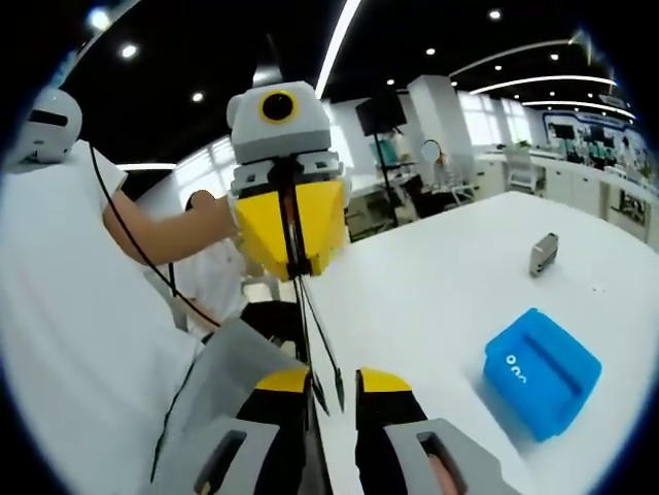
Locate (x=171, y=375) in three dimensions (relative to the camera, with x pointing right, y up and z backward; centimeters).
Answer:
(-18.5, -12.8, -17.5)

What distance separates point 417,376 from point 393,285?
0.824 feet

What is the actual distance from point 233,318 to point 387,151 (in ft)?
5.976

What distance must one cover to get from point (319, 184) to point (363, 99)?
4.999 m

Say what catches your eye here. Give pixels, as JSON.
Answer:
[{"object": "blue container", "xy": [542, 372]}]

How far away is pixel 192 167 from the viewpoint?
356.0 centimetres

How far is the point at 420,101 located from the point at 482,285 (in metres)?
4.333

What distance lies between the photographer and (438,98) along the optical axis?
2.758 m

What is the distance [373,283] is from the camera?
528mm

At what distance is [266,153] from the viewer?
14.7cm

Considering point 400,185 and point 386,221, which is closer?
point 400,185

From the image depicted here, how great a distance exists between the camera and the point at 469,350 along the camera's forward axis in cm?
27.0

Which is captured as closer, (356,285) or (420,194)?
(356,285)

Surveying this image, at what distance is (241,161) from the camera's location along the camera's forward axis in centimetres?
14.8

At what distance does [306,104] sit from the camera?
12.9 centimetres

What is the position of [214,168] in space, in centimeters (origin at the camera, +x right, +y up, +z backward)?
(-241.4, 196.2, -369.8)

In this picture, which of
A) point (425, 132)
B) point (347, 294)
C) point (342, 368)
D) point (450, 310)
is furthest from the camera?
point (425, 132)

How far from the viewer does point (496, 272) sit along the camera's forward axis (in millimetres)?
391
